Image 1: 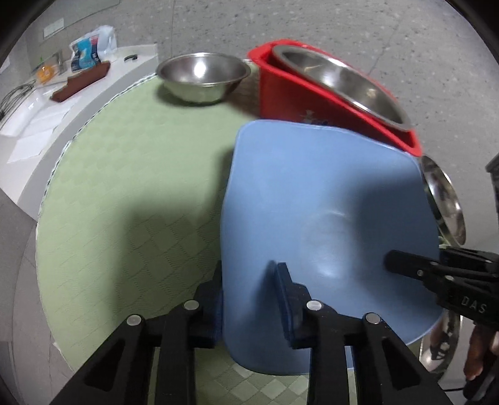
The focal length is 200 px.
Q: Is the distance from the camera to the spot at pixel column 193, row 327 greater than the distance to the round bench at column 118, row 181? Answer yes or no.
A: No.
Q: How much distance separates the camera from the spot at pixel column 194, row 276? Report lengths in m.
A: 0.162
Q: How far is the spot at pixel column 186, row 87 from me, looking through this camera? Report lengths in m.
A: 0.233
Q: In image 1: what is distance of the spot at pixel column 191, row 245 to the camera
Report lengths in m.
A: 0.175
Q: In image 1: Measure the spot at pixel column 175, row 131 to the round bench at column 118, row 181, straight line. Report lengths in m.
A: 0.100
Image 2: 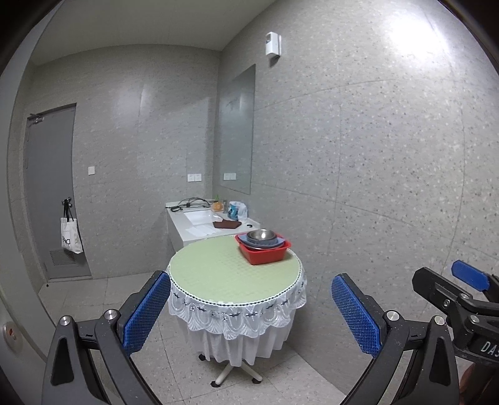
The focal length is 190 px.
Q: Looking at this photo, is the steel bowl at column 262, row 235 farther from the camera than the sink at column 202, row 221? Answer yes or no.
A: No.
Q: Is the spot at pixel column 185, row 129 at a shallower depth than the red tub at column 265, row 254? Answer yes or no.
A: No.
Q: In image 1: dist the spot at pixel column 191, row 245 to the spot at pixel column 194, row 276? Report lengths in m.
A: 0.030
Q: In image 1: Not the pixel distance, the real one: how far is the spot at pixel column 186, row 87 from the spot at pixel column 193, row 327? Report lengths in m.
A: 0.281
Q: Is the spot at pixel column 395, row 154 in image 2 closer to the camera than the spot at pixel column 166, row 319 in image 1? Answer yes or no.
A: No.
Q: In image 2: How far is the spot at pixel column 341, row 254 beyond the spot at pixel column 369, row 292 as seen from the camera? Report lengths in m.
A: 0.146
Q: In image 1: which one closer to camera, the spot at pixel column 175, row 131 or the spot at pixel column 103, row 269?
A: spot at pixel column 103, row 269
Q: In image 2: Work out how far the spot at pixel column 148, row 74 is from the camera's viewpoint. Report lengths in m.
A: 1.567
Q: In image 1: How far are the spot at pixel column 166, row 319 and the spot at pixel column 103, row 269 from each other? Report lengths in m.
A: 0.140
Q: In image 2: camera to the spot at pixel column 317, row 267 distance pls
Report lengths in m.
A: 1.018
